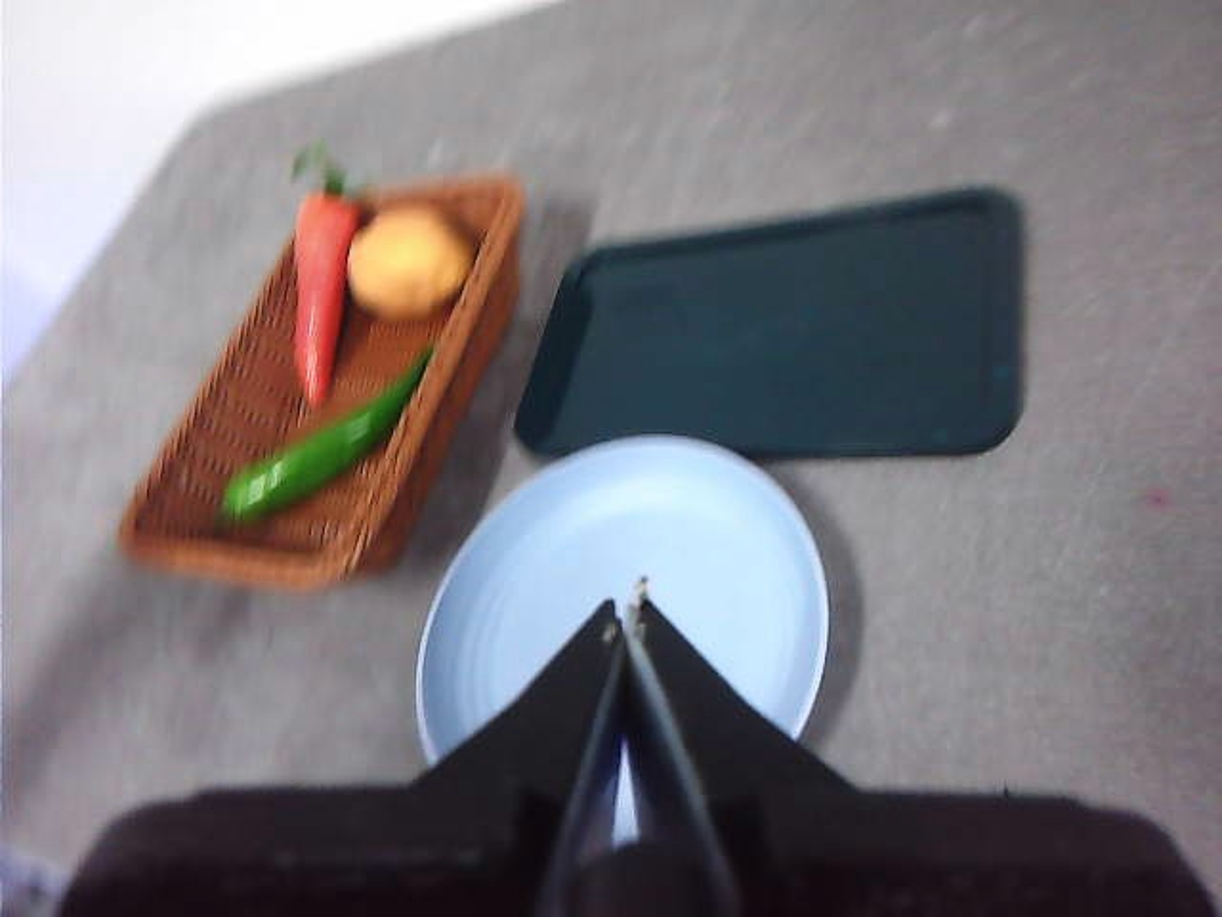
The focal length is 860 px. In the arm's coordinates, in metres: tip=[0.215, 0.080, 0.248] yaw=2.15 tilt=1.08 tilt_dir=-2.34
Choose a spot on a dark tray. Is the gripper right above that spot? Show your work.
Dark tray: pixel (802, 327)
Where the gripper would land: (864, 915)
Gap right in the picture ≈ 0.016 m, after correcting for the viewing angle (in raw pixels, the point is left of the landing spot)
Gap up in the picture ≈ 0.274 m
Picture right, in the arm's axes = (cos(yaw), sin(yaw)) = (cos(2.15), sin(2.15)) = (-0.547, 0.837)
Picture up, in the arm's axes = (-sin(yaw), cos(yaw)) = (-0.837, -0.547)
Move = gap right × picture right + gap up × picture up = 0.016 × (-0.547, 0.837) + 0.274 × (-0.837, -0.547) = (-0.238, -0.136) m
Goal = tip + move = (0.215, 0.080) + (-0.238, -0.136) = (-0.023, -0.056) m
Length of the move = √((-0.238)² + (-0.136)²) = 0.274 m
Lined up (within 0.02 m)? 0.274 ≥ 0.02, so no
